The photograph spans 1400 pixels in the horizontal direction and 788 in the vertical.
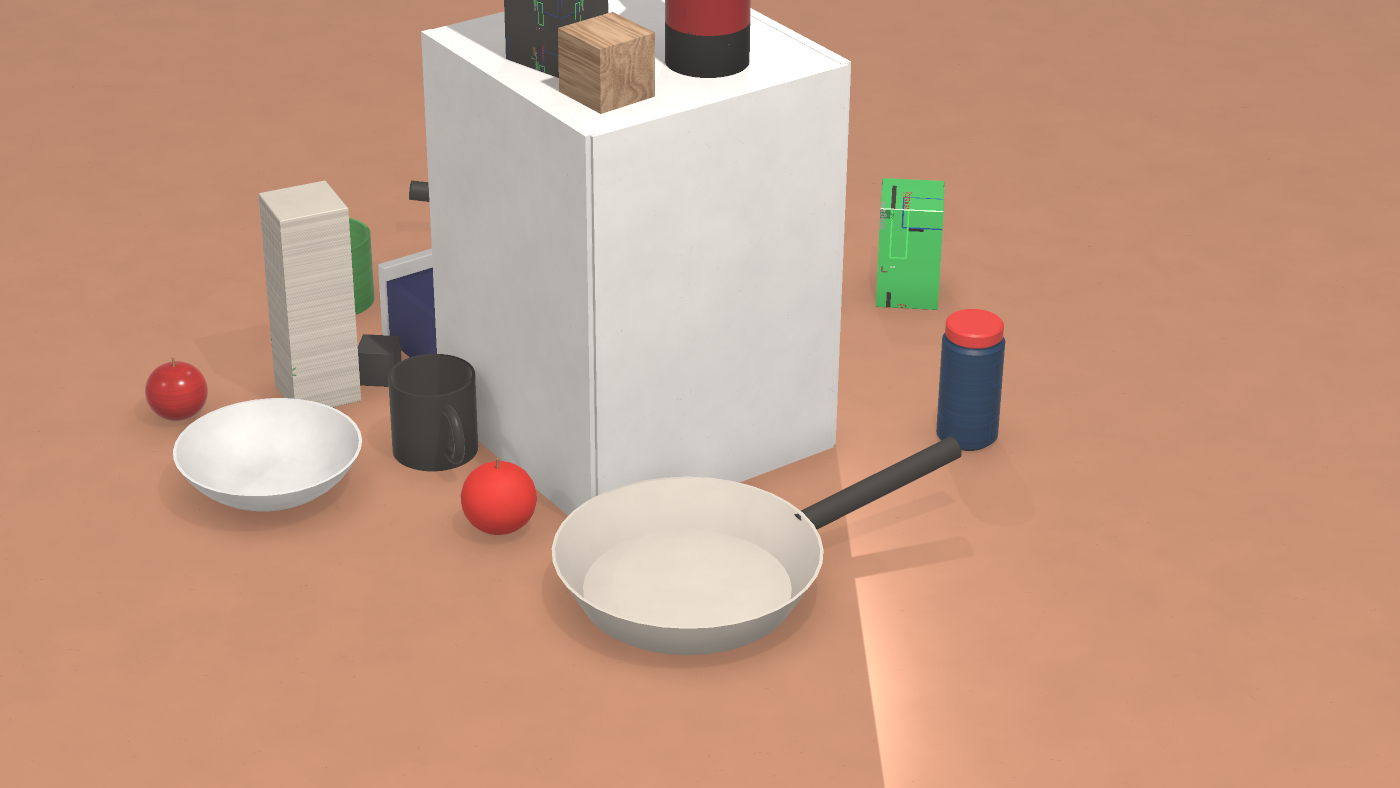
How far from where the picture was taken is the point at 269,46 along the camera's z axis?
11.049 ft

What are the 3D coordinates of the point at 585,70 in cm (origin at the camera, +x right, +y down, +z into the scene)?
(-9.8, -27.7, 221.9)

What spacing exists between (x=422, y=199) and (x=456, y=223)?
436 millimetres

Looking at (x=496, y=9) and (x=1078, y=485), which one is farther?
(x=496, y=9)

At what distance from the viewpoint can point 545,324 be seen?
7.677 feet

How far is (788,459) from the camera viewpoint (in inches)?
98.11

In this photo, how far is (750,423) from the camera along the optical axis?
244.0 centimetres

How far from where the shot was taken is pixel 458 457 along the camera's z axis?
2437 mm

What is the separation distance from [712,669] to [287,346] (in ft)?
1.959

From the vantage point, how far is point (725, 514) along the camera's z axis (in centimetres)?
238.2

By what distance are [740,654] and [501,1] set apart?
151.7 centimetres

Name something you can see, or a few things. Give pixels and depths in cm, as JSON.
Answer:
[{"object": "pan", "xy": [706, 555], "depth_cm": 235.1}, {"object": "bowl", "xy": [268, 452], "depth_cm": 249.2}]

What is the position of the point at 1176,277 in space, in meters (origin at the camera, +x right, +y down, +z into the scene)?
(0.521, -0.127, 2.833)

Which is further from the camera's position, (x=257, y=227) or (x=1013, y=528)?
(x=257, y=227)

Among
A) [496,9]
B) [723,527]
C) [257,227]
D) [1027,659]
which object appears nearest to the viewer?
[1027,659]

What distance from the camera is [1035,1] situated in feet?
11.561

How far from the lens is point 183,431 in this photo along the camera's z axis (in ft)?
8.039

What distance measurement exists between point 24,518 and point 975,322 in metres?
0.911
